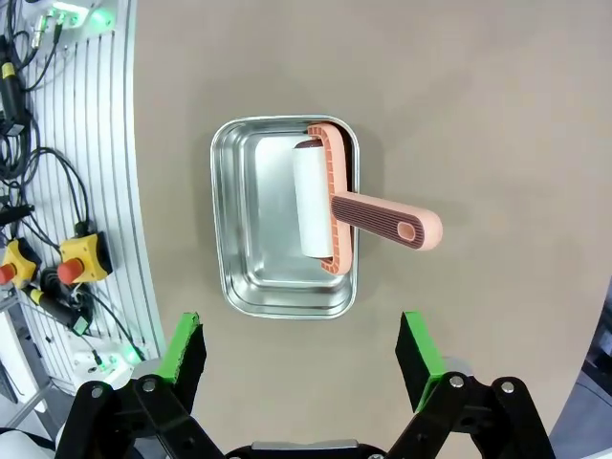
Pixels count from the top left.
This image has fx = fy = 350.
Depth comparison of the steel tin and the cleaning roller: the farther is the steel tin.
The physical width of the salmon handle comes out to 2.4 cm.
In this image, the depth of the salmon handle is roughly 22.0 cm.
